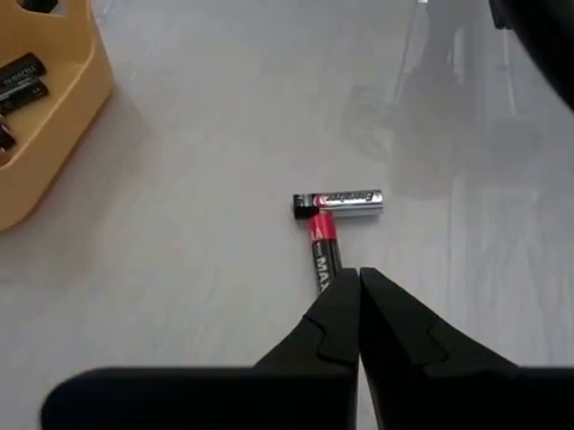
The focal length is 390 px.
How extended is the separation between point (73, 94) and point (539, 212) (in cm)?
27.4

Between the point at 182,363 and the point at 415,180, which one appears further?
the point at 415,180

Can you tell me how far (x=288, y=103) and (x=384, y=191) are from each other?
0.092 m

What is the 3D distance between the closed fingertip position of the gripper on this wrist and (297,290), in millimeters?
90

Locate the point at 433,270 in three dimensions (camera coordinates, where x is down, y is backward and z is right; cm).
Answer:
(2.9, -19.6, 7.7)

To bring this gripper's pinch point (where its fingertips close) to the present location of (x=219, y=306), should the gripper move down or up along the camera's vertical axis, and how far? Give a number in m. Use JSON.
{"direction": "down", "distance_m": 0.025}

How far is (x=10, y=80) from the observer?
0.866ft

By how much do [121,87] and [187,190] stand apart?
0.337 ft

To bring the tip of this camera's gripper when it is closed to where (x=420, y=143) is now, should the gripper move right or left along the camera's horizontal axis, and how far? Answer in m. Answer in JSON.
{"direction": "right", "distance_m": 0.065}

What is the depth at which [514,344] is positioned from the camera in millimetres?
175

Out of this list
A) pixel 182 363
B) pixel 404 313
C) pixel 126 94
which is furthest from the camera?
pixel 126 94

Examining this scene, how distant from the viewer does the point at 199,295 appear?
0.197m

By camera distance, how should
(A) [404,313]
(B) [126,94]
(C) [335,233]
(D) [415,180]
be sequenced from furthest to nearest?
(B) [126,94], (D) [415,180], (C) [335,233], (A) [404,313]

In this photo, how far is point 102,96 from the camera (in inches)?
10.12

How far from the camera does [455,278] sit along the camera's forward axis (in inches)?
7.61

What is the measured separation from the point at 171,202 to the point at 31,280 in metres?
0.078

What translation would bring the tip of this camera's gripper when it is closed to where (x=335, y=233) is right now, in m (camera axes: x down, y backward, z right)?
(-0.010, -0.093, 0.006)

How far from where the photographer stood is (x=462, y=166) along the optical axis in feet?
0.751

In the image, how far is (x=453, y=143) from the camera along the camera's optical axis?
23.8 cm

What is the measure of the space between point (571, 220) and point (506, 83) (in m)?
0.113

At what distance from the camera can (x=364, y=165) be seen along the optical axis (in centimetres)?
23.3

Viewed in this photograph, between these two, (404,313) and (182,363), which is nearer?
(404,313)

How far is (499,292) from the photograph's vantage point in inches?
7.41

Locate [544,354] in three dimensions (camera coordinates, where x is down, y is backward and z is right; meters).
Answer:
(0.066, -0.172, 0.122)

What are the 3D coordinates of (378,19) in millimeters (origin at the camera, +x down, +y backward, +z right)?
(-156, -304, 73)

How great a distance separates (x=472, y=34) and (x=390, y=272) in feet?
0.711

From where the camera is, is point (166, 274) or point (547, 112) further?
point (547, 112)
